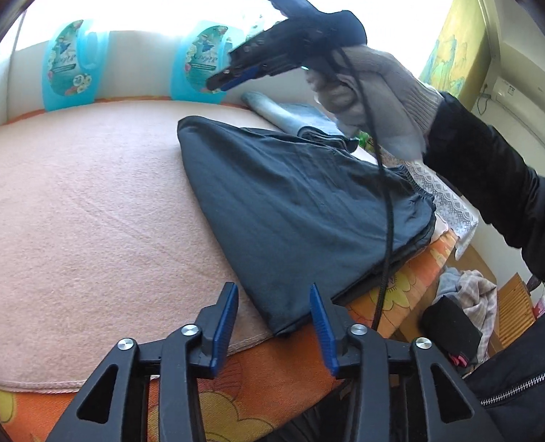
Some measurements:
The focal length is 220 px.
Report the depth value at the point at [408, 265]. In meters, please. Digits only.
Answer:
0.253
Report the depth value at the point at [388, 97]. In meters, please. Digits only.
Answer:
0.173
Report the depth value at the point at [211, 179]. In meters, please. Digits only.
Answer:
0.200
